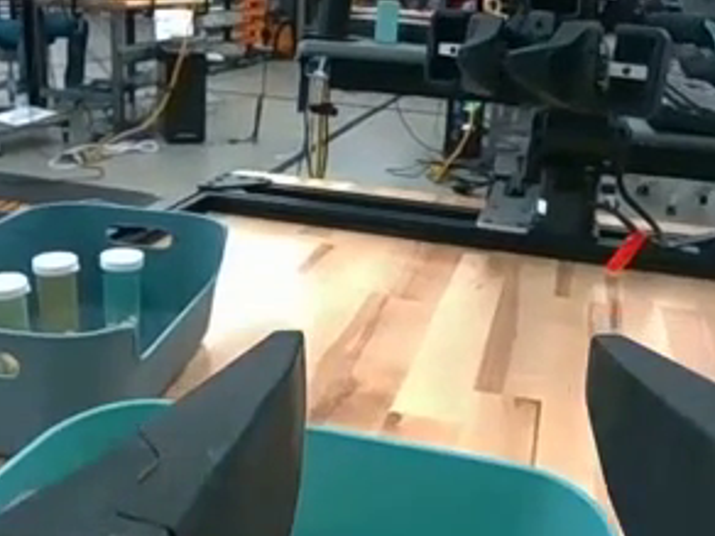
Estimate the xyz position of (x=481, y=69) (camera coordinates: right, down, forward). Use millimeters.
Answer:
(84, -134, 526)

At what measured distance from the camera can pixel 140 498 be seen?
0.064m

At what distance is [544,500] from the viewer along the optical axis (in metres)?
0.269

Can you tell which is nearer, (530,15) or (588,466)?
(588,466)

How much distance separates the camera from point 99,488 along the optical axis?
6.5 cm

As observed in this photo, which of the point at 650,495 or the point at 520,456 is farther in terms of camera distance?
the point at 520,456

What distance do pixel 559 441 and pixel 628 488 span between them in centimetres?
29.6

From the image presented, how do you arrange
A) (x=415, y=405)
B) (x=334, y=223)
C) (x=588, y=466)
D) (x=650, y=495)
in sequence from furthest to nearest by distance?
(x=334, y=223), (x=415, y=405), (x=588, y=466), (x=650, y=495)

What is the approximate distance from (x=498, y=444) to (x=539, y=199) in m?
0.327

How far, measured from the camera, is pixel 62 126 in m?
3.736

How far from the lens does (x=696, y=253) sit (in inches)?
22.44

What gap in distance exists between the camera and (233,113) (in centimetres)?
386.2

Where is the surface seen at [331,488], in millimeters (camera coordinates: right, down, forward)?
(-9, 78, 286)

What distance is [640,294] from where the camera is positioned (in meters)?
0.517

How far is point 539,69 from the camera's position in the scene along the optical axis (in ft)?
1.676

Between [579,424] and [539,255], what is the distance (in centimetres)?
22.6

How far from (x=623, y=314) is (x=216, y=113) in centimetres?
356.0

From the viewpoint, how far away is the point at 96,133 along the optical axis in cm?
365.0

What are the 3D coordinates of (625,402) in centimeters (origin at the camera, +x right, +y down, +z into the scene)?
(3.1, 1.6, 9.3)

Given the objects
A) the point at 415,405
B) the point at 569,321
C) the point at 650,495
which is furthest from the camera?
the point at 569,321

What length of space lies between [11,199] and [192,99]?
100.3 cm

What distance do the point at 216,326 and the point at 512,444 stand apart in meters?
0.195

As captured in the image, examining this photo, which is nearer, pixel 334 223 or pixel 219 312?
pixel 219 312
